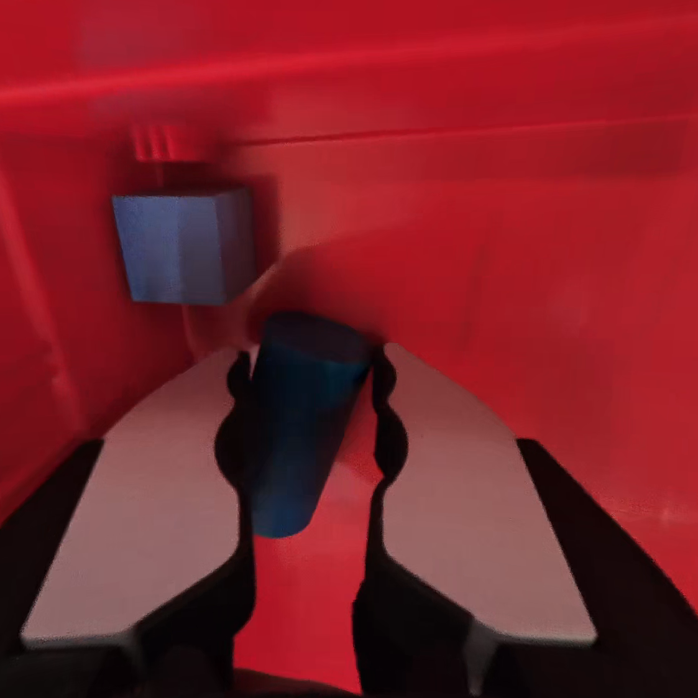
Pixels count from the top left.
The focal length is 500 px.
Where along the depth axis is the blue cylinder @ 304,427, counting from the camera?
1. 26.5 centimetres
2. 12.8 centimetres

2.

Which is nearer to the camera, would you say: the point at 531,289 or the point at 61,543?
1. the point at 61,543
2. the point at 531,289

1.

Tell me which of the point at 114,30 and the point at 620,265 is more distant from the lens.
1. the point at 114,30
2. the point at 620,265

2.

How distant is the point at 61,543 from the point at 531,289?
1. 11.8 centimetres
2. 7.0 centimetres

1.

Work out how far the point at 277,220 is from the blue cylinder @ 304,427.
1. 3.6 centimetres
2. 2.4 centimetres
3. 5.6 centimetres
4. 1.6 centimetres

3.

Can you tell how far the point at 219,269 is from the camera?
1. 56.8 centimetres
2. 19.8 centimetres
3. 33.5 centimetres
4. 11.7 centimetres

4.

